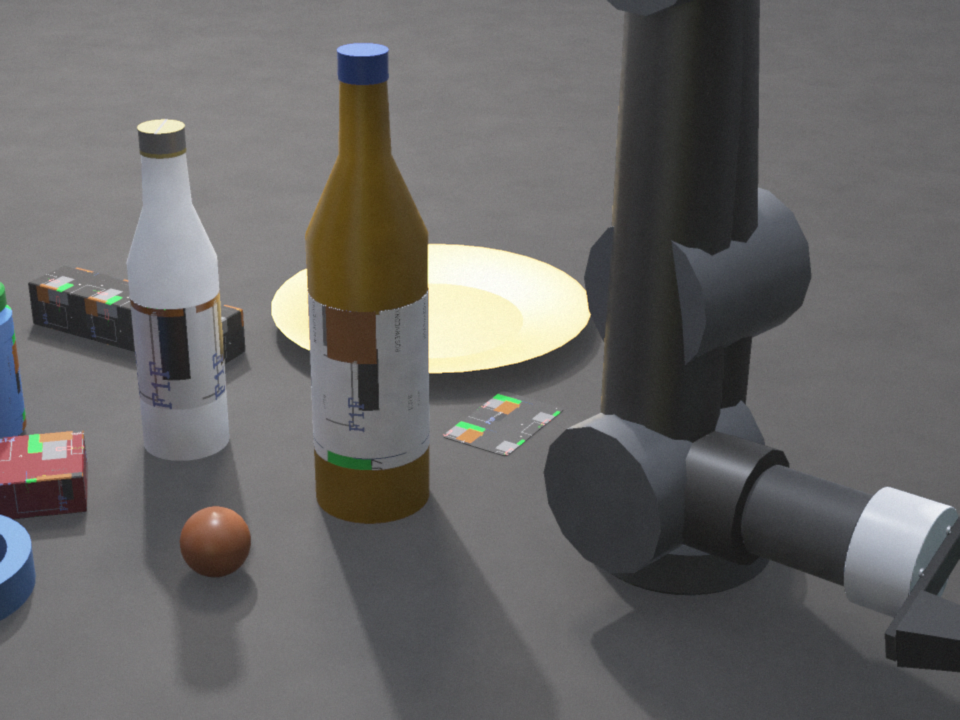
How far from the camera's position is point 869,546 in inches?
31.27

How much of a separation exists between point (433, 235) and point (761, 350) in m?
0.370

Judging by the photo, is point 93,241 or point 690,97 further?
point 93,241

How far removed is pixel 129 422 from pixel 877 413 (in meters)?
0.551

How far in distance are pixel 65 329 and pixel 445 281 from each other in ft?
1.069

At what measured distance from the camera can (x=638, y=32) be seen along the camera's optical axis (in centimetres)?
81.5

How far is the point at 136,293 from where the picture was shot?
101.6 cm

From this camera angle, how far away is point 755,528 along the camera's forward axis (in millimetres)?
839

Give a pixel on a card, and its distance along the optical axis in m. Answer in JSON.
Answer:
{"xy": [503, 423], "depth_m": 1.114}

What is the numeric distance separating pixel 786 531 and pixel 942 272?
2.097 ft

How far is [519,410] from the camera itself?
1133 mm

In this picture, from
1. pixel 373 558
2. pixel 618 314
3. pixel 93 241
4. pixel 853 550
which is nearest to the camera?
pixel 853 550

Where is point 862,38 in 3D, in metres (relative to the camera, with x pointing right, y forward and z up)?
(0.546, 2.182, 0.459)

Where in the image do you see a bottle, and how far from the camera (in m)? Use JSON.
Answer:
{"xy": [175, 307], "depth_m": 1.012}

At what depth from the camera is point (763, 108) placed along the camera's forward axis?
185.7cm

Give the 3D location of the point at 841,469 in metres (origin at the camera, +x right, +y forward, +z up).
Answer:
(0.251, 1.060, -0.076)

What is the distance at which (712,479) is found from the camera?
84.8cm

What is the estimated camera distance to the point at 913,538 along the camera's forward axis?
785 mm
